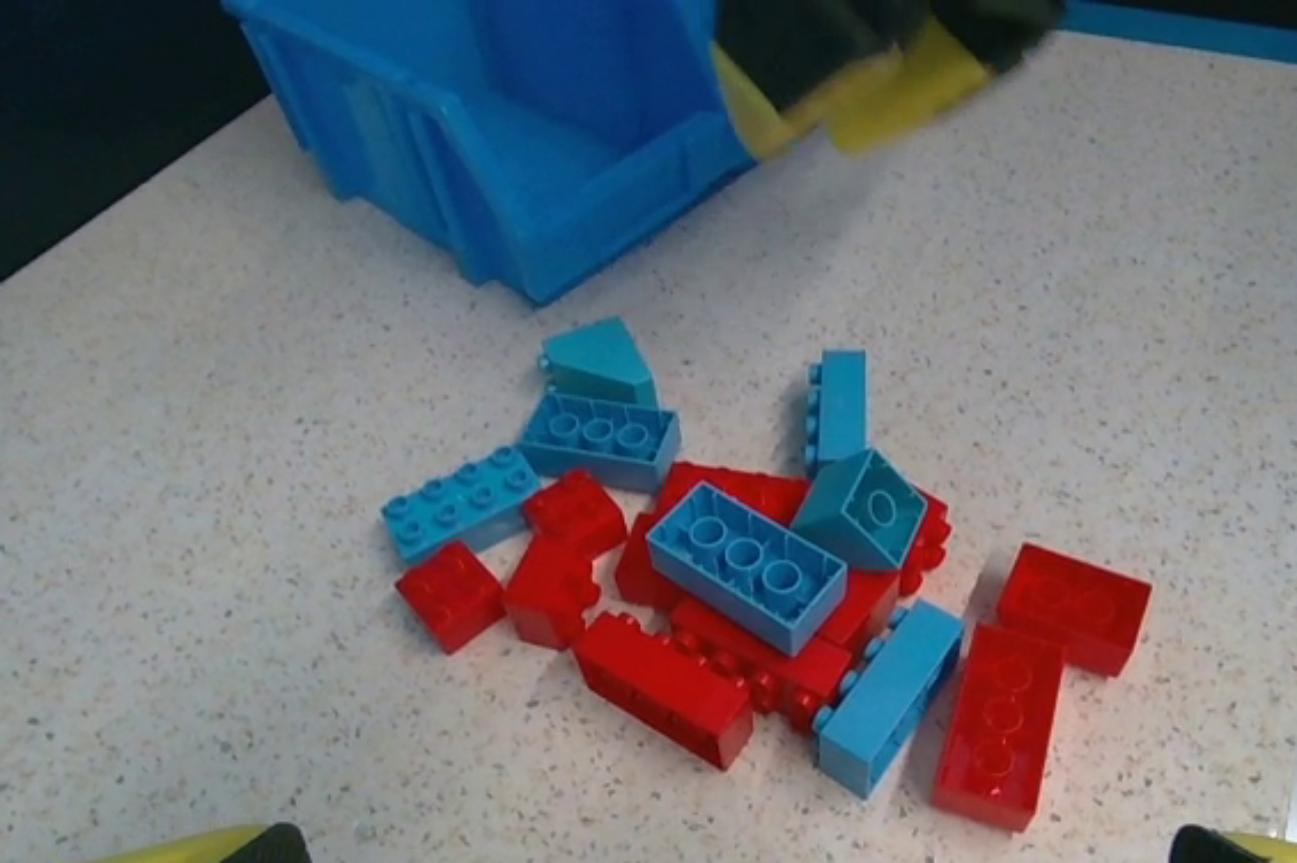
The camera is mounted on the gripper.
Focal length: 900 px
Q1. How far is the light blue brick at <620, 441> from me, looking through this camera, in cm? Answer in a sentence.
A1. The camera sees the light blue brick at <620, 441> at a depth of 38.2 centimeters.

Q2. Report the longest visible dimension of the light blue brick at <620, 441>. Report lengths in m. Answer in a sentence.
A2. The longest side of the light blue brick at <620, 441> is approximately 0.069 meters.

